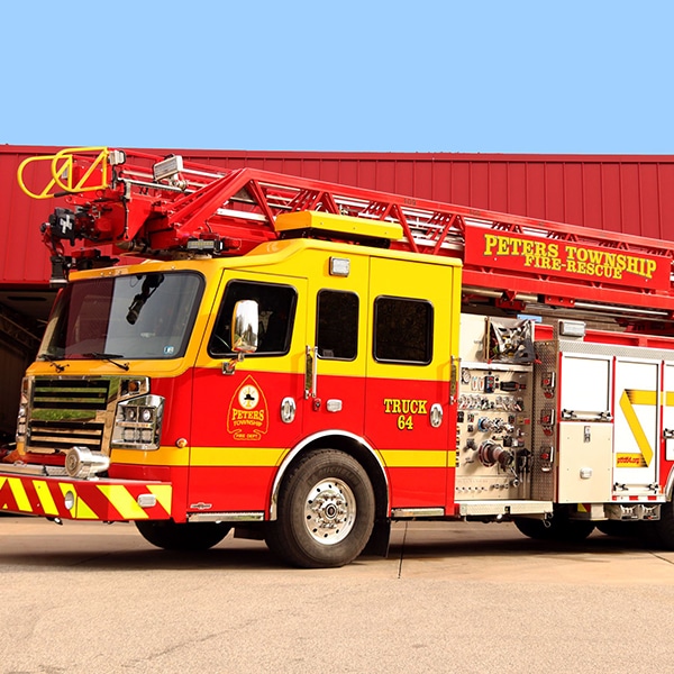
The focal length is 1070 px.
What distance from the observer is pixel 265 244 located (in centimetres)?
958

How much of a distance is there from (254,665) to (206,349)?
3.68m

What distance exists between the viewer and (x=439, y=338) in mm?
10203

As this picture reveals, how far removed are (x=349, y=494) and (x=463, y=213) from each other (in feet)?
11.0

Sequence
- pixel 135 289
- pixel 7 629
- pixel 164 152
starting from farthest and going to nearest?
pixel 164 152 > pixel 135 289 > pixel 7 629

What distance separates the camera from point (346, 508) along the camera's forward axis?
941 centimetres

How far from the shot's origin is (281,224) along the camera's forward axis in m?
9.85

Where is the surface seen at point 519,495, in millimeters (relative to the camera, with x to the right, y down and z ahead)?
(1840, 1602, 10820)

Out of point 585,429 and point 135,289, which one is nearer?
point 135,289

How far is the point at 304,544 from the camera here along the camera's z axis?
9.11 meters

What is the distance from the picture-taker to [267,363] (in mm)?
9094

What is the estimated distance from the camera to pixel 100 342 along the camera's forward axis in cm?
935

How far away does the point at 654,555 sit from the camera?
1184 cm

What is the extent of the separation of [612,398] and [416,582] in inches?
149

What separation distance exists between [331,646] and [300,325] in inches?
149

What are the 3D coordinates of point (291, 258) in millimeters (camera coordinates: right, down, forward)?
(-394, -677, 9305)

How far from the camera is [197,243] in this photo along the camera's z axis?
9.04 metres

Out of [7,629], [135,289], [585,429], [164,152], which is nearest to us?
[7,629]

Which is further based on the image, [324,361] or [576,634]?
[324,361]

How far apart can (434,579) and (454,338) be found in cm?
243

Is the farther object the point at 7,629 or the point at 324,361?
the point at 324,361

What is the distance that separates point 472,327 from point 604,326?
8.09ft

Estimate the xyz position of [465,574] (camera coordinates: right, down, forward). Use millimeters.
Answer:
(1130, 2087, 9430)
